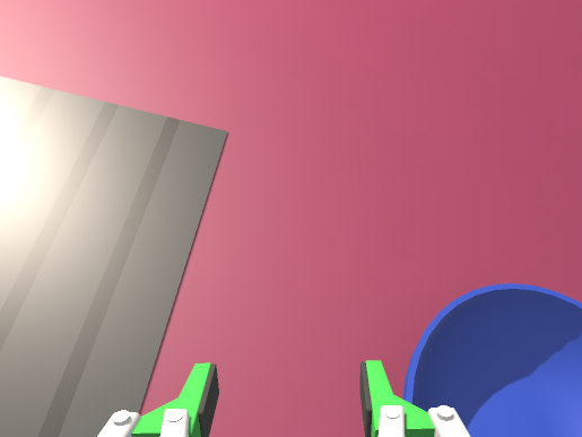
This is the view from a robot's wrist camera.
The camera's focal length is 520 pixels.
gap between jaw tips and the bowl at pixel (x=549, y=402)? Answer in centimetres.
about 17.9 cm

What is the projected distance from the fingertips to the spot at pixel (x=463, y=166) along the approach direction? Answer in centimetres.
about 21.1 cm

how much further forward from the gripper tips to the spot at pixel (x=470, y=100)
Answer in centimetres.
about 26.8 cm

